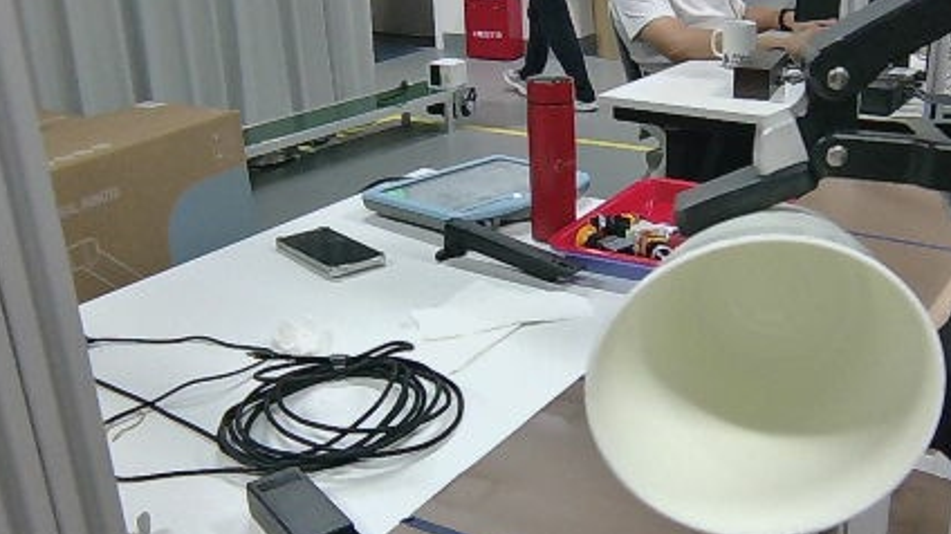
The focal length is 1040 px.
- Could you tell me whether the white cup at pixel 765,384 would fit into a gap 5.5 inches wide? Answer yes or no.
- Yes
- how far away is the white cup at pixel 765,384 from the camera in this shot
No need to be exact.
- Roughly 10 inches.
